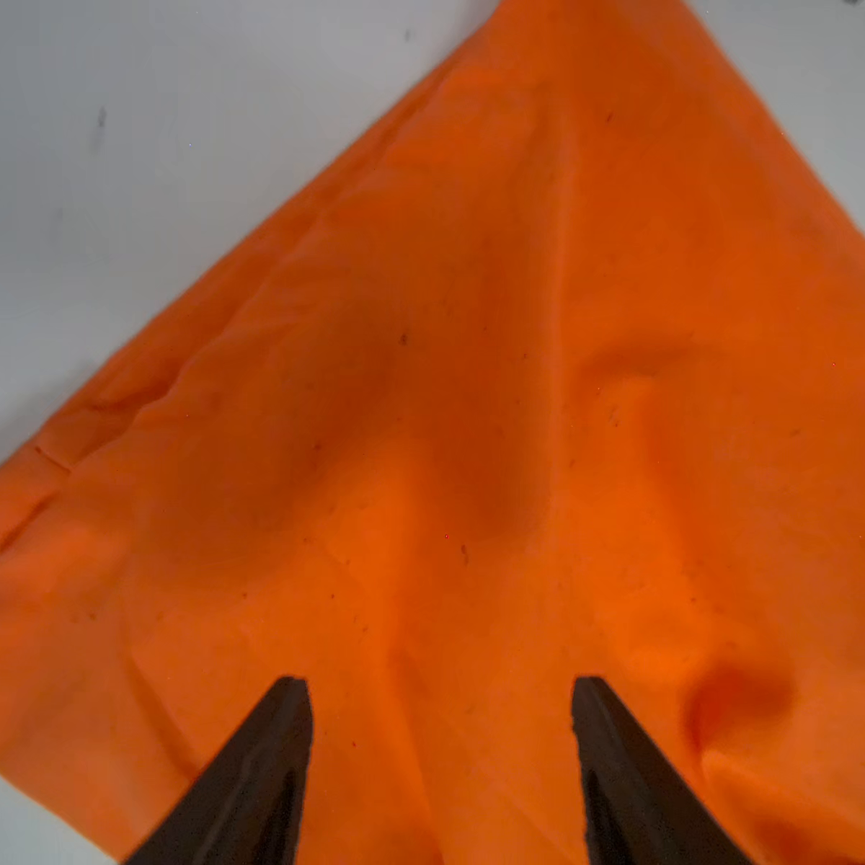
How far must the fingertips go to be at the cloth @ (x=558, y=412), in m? 0.095 m
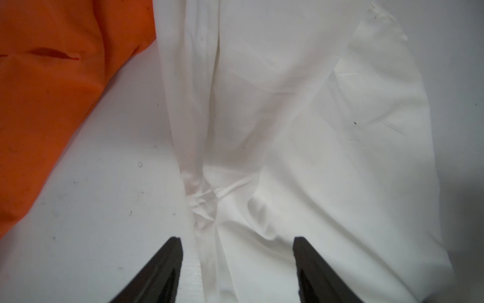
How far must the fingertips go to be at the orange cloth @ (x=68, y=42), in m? 0.194 m
